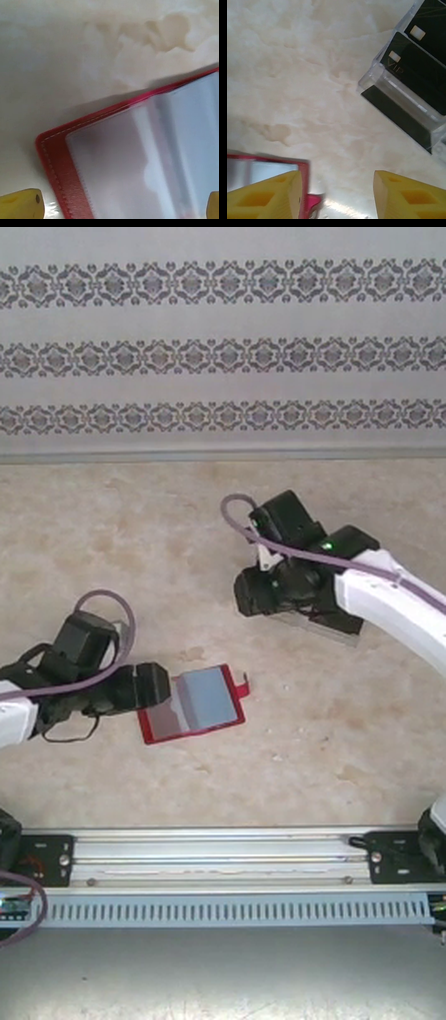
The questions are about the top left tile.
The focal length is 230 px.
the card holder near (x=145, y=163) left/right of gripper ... Right.
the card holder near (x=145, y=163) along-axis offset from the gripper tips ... 4.8 cm.
